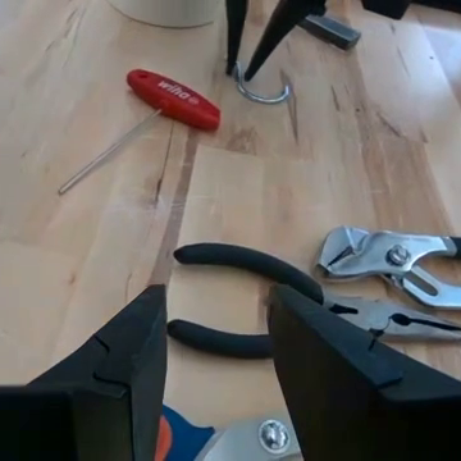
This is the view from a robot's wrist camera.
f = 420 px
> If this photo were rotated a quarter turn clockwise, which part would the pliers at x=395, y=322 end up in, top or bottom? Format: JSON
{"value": "bottom"}
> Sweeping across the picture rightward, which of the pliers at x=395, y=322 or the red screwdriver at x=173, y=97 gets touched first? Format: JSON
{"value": "the red screwdriver"}
